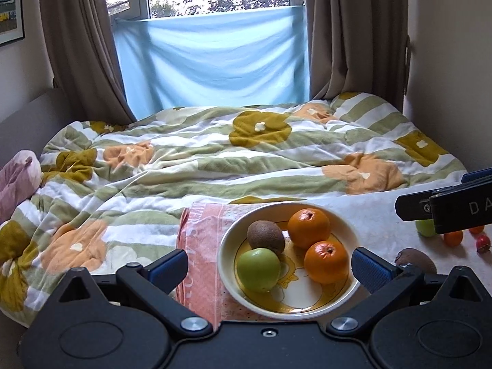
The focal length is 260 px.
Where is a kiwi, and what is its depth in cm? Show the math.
Position in the image: (265, 236)
Edge pixels: (247, 231), (284, 240)
Size in pixels = sqrt((284 - 247)**2 + (240 - 231)**2) = 38 px
Physical size ~ 5.4 cm
Depth = focal length * physical size / size in pixels = 260 * 5.4 / 38 = 36.9 cm
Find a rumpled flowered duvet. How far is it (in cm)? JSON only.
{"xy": [219, 151], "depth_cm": 98.0}
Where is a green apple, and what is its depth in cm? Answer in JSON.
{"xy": [424, 228], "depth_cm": 35.8}
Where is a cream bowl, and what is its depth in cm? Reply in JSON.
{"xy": [230, 274], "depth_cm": 32.4}
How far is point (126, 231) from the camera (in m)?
0.693
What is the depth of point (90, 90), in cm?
115.0
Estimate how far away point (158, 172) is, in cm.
86.3
